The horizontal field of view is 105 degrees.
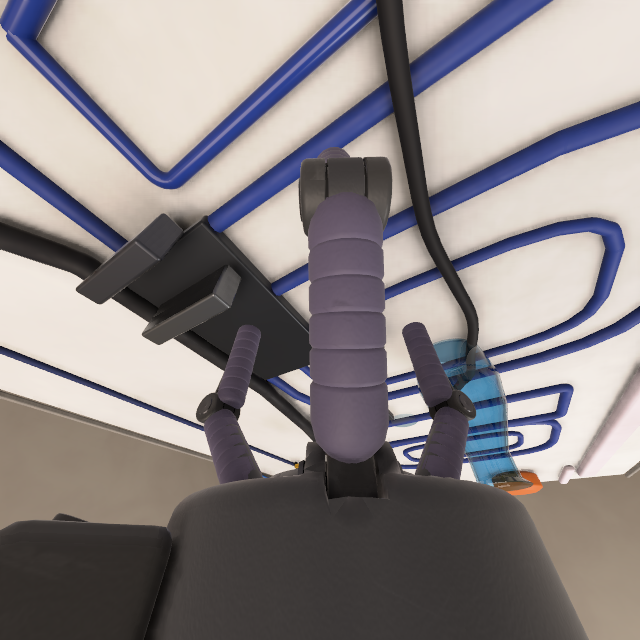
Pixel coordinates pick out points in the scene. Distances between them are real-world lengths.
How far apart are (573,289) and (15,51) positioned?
19.00 inches

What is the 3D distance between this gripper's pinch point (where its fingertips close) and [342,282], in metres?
0.09

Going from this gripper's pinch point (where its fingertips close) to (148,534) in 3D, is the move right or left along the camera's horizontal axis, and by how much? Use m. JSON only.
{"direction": "left", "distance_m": 0.032}

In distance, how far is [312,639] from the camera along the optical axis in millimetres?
26

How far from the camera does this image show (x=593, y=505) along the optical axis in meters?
1.55

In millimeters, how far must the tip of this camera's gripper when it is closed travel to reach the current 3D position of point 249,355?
56

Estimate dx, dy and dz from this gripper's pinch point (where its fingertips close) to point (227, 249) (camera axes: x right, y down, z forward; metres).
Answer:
(-0.087, -0.047, 0.084)

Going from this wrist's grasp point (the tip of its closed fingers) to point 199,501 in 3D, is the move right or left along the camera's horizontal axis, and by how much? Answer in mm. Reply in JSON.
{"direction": "left", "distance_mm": 27}

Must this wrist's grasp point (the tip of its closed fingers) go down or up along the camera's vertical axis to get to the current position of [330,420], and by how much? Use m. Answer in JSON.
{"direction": "down", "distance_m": 0.031}

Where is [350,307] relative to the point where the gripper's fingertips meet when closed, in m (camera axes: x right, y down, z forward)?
(-0.001, 0.013, -0.092)

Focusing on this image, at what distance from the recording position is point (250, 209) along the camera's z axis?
0.639ft

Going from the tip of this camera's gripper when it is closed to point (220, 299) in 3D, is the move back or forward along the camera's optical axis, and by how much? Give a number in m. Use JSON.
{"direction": "forward", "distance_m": 0.067}

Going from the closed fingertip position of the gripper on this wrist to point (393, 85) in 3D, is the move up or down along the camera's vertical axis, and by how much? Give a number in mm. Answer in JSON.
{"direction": "up", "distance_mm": 116}

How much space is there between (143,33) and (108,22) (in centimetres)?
1.7

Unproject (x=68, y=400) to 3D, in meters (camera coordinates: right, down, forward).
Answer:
(-0.469, 0.150, 0.454)

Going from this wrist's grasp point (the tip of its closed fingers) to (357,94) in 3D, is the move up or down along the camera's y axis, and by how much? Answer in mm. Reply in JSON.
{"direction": "up", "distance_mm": 127}

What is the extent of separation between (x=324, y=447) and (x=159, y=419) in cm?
61.8

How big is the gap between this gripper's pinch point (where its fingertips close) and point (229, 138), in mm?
130

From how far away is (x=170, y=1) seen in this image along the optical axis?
127 millimetres

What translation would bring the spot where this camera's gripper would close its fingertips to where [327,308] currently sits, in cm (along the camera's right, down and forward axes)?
(-0.5, 1.3, -9.0)
